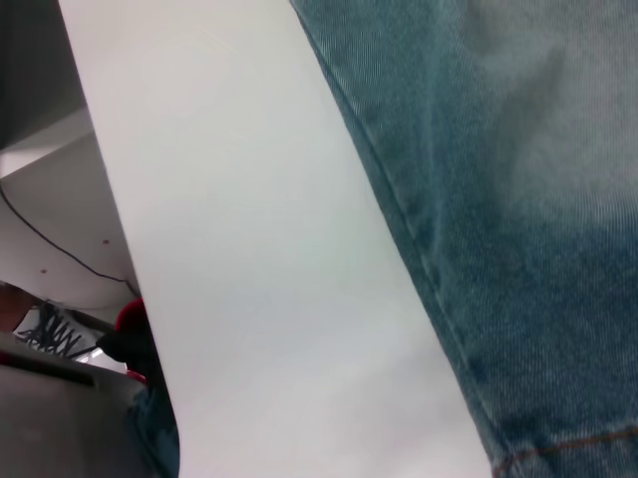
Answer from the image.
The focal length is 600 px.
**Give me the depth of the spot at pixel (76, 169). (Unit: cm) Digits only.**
60.1

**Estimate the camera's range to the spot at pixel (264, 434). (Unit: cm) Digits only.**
23.1

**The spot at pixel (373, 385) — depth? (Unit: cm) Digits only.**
22.4

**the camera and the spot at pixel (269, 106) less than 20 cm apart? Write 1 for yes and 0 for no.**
0

